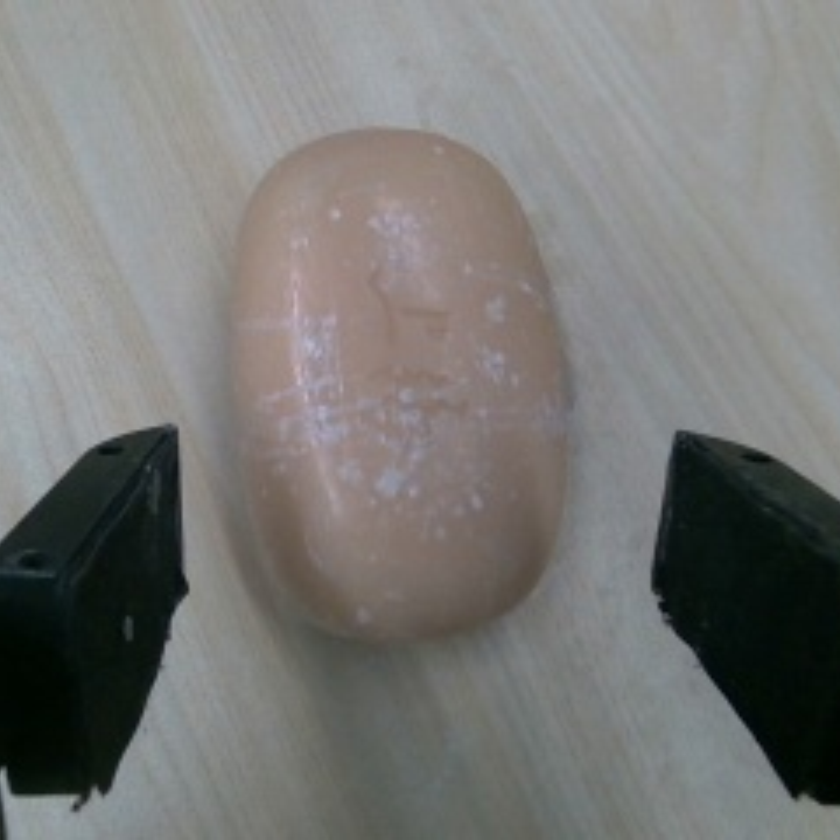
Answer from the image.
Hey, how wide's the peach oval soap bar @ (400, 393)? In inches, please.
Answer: About 2.2 in.
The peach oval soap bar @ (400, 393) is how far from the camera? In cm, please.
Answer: Approximately 12.4 cm.
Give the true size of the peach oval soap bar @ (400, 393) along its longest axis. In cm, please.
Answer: Approximately 8.9 cm.
